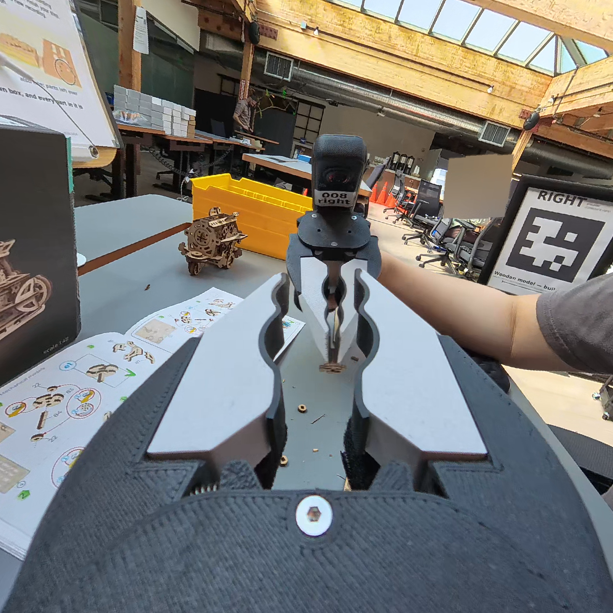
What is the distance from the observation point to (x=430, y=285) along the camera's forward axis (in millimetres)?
404

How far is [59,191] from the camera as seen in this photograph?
22.4cm

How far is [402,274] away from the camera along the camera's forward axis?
0.397m

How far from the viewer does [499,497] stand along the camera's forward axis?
0.178 feet

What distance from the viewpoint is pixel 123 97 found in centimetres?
271.4

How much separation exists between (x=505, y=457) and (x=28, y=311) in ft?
0.970

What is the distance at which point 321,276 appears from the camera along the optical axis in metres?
0.278

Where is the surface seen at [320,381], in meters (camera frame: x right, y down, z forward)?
(0.016, 0.077, 0.319)

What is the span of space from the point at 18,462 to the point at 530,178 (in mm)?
951

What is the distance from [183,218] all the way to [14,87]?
15.57 inches

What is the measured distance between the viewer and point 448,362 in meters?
0.082

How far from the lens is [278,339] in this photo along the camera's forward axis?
108 millimetres

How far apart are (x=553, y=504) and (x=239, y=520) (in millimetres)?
55

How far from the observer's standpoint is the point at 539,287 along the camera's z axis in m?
0.758

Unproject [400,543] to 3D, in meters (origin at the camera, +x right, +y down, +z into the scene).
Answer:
(0.015, 0.036, 0.047)

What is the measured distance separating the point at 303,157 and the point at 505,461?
346.0 centimetres

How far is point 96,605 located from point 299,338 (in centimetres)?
33.6

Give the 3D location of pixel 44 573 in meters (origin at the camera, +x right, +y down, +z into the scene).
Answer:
(-0.040, 0.041, 0.051)
